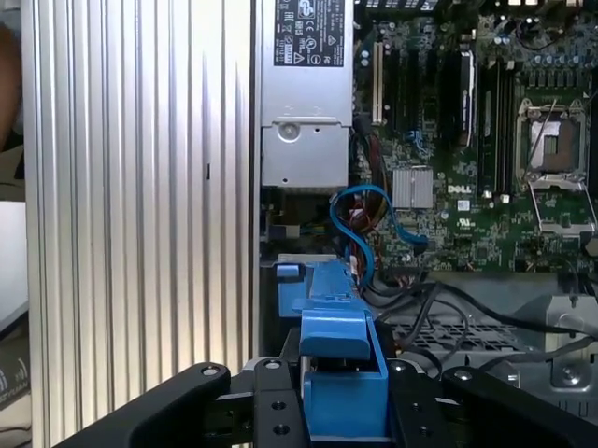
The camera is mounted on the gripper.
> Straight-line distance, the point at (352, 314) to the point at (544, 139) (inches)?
About 15.9 inches apart.
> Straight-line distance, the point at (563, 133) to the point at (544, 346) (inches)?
About 9.2 inches apart.
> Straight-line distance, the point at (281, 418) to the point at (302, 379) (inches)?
About 1.0 inches apart.
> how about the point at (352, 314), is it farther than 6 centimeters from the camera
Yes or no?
Yes.
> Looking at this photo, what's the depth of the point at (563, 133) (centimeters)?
Looks like 40.5 centimeters.
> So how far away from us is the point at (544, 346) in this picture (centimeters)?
The depth is 33.6 centimeters.
